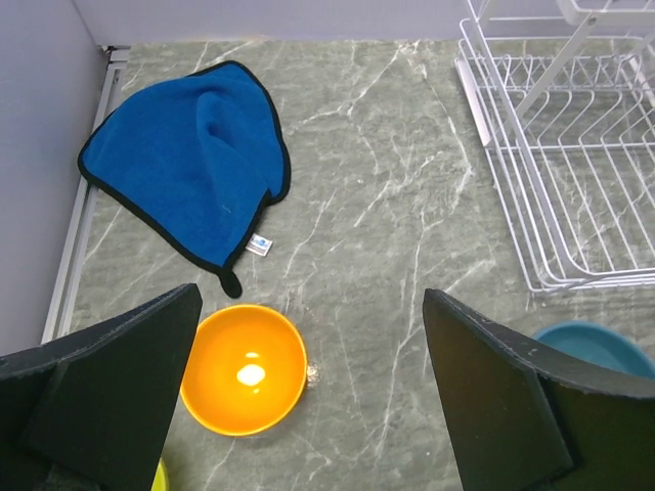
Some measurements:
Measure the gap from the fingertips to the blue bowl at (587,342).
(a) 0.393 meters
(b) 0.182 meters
a
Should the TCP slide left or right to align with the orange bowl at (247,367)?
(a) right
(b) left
b
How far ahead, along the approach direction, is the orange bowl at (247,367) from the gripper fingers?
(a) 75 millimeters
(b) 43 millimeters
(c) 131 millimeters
a
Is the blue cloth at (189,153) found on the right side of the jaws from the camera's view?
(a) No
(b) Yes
a
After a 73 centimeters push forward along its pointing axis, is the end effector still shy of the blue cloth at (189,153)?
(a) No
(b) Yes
a
